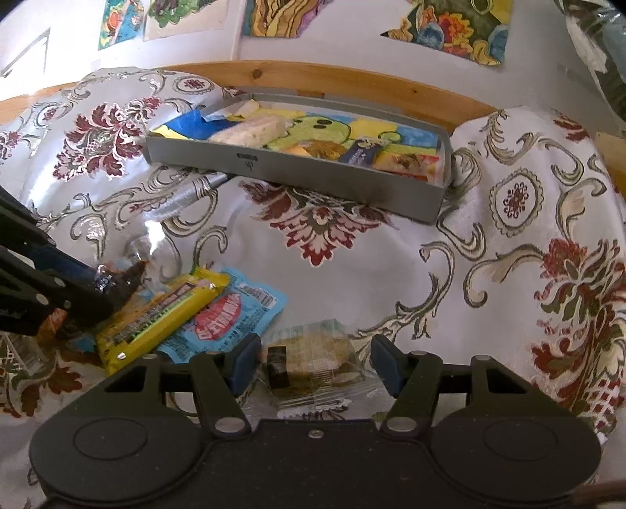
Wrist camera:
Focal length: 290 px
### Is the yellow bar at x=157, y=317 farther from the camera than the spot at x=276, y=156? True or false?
False.

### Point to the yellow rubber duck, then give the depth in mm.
This image doesn't seem to have a yellow rubber duck in it.

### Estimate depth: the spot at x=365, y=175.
228 mm.

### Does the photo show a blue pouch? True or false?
True.

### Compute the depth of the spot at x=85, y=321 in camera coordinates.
138 mm.

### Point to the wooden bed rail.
x=313, y=80

